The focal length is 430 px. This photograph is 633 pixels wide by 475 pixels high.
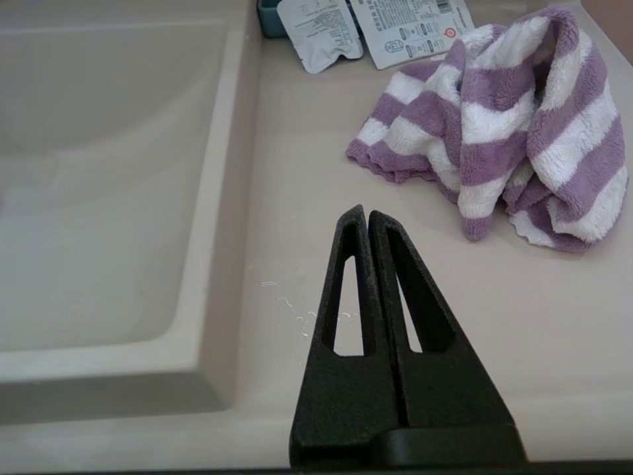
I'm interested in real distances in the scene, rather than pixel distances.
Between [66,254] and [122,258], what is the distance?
0.063 m

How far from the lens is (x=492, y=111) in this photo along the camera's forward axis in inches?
10.28

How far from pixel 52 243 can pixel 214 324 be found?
0.235m

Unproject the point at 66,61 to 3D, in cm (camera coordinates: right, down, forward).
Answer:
(-23.5, -16.6, 41.0)

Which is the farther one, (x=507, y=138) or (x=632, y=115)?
(x=632, y=115)

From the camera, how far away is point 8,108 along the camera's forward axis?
43.9 centimetres

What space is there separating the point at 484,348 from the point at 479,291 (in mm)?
39

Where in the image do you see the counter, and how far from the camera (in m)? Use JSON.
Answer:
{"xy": [575, 330], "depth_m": 0.249}

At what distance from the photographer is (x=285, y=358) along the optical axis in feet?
0.853

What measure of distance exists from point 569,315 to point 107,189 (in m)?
0.400

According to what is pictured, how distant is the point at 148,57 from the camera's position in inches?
15.82

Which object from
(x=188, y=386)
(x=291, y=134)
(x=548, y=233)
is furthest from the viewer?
(x=291, y=134)

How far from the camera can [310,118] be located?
384 mm

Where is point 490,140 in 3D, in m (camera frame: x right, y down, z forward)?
(0.109, -0.061, 0.260)

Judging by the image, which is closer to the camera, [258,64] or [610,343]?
[610,343]

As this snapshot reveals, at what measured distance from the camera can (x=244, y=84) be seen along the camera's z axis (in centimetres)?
35.9

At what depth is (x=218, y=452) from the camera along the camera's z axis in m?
0.233

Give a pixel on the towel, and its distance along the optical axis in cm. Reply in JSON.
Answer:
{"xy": [496, 125], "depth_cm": 25.8}

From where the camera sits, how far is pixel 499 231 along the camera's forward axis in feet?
0.980
